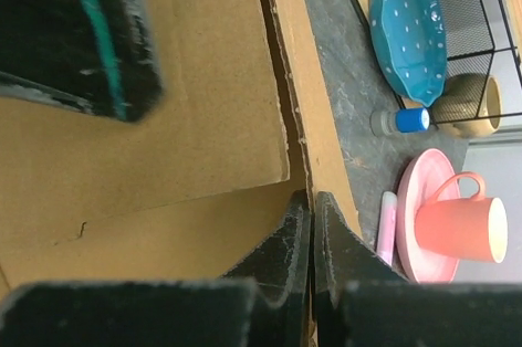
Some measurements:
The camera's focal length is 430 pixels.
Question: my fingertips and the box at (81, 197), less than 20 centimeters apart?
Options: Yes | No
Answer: Yes

